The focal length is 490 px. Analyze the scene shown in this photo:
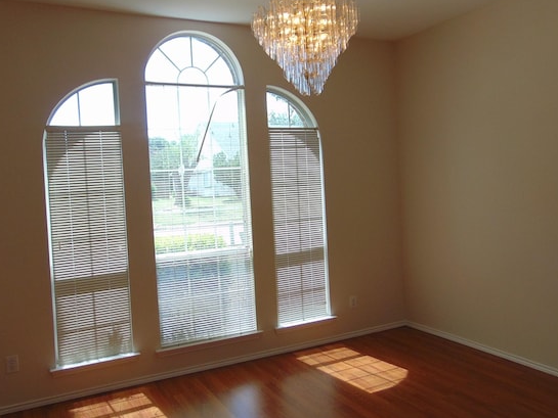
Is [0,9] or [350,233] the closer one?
[0,9]

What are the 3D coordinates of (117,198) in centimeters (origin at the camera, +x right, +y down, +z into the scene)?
(-125, -8, 379)

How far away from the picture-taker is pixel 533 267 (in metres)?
3.81

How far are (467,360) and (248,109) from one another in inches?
109

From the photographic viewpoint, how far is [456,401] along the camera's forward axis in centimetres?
335

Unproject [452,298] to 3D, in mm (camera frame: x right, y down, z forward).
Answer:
(1588, 826, 4578)

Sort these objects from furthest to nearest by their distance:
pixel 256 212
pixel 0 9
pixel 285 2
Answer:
pixel 256 212 → pixel 0 9 → pixel 285 2

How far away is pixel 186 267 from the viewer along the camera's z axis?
4.10 metres

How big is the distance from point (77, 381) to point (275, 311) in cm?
169

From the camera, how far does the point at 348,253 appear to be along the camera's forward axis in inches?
188

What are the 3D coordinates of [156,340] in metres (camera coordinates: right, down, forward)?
(-0.98, 1.05, 3.94)

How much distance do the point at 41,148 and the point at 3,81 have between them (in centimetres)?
52

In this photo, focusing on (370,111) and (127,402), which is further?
(370,111)

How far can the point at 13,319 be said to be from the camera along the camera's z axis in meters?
3.47

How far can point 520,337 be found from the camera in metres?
3.97

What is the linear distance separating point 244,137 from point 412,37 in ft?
6.47

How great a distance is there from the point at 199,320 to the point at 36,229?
147cm

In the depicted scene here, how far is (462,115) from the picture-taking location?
4.33m

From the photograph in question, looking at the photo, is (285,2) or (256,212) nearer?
(285,2)

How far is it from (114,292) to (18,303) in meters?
0.65

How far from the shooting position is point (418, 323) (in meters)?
5.00

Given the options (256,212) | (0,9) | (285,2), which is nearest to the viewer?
(285,2)

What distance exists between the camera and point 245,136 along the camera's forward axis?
427 cm
